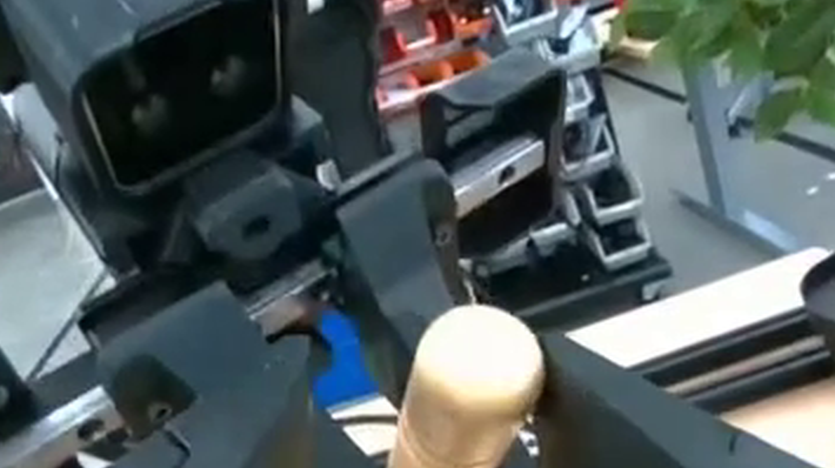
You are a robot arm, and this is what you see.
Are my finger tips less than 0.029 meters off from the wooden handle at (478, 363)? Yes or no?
yes
